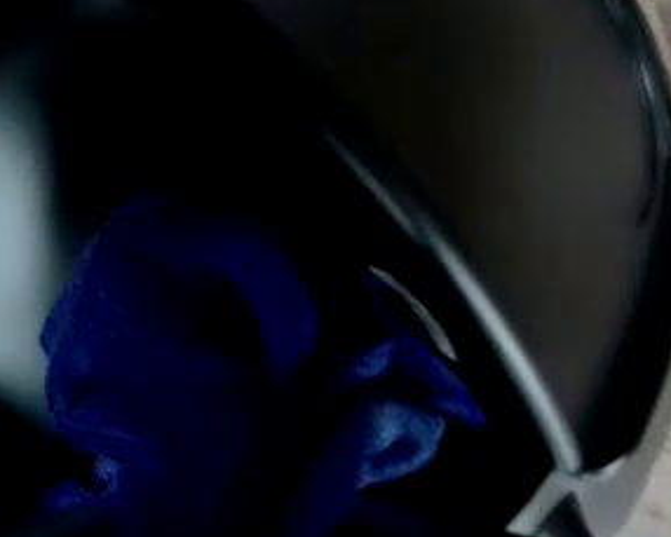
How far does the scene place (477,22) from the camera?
0.172 metres

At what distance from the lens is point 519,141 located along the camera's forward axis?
0.193 m

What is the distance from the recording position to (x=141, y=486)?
0.212ft

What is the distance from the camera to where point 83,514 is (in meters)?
0.060

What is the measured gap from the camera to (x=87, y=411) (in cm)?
6.6

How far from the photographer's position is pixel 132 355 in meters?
0.072

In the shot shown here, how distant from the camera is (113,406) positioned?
68 millimetres

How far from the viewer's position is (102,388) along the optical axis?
7.0 centimetres
